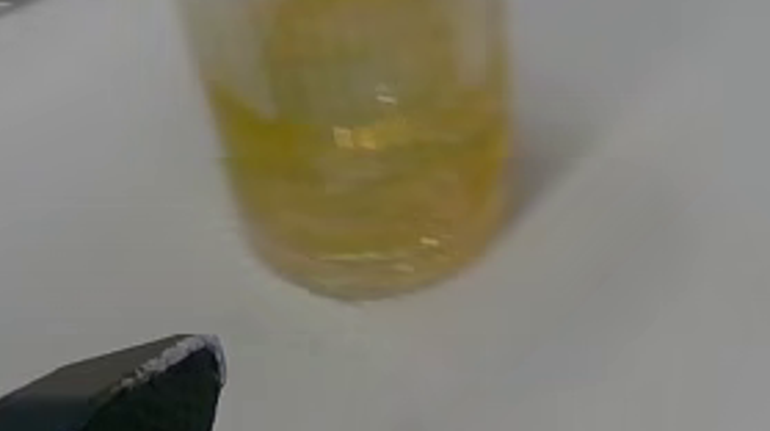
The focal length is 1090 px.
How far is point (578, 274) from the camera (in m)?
0.258
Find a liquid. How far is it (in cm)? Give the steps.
Pixel: (316, 153)
Endpoints: (230, 165), (505, 96)
Size in the image = √((505 - 230)² + (165 - 96)²) = 284 px
True size ≈ 6.3 cm
Distance = focal length × true size / size in the image = 1090 × 6.3 / 284 = 24.2 cm
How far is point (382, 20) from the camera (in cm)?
20.4
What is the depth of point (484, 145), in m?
0.241
